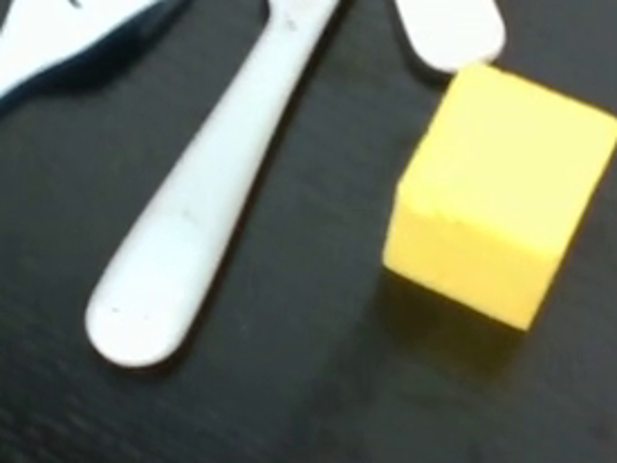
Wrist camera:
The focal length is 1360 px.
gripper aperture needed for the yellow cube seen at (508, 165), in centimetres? About 3.4 cm
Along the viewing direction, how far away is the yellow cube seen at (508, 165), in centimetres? About 27.1 cm
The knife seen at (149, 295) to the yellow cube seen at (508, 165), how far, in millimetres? About 81 mm
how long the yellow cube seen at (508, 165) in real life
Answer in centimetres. About 4.8 cm
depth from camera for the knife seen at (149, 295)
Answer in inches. About 11.6 in
